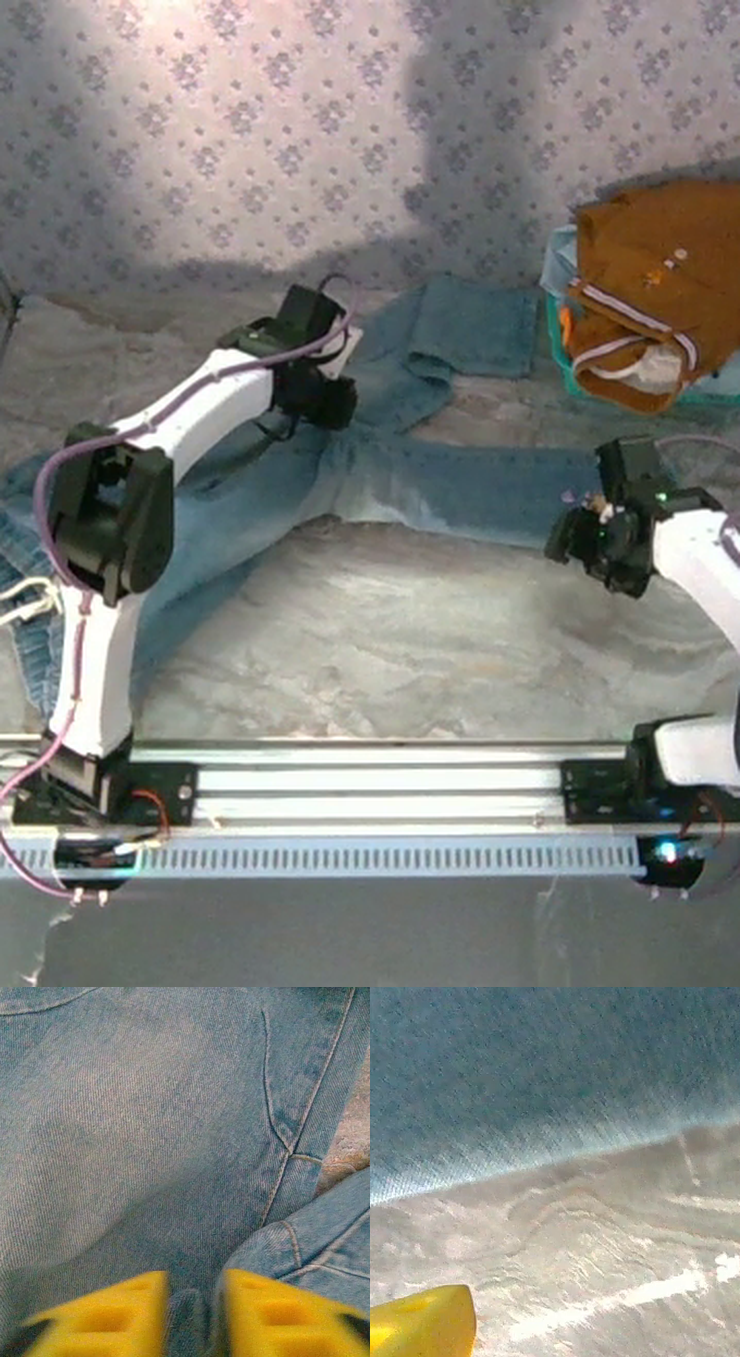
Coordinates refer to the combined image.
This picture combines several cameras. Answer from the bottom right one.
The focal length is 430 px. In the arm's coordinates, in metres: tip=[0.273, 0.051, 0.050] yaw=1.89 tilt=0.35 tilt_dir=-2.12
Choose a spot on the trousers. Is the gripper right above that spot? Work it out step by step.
Trousers: at (591, 1022)
Where the gripper would land: (646, 1237)
Gap right in the image: about -0.015 m
Gap up in the image: about 0.064 m
Image right, in the arm's axes = (cos(yaw), sin(yaw)) = (cos(1.89), sin(1.89)) = (-0.314, 0.949)
Image up, in the arm's axes = (-sin(yaw), cos(yaw)) = (-0.949, -0.314)
Move = gap right * image right + gap up * image up = -0.015 * (-0.314, 0.949) + 0.064 * (-0.949, -0.314) = (-0.056, -0.034) m
Target = tip + move = (0.273, 0.051) + (-0.056, -0.034) = (0.217, 0.017) m
Distance to move = sqrt((-0.056)^2 + (-0.034)^2) = 0.066 m
Lined up (within 0.02 m)? 0.066 >= 0.02, so no
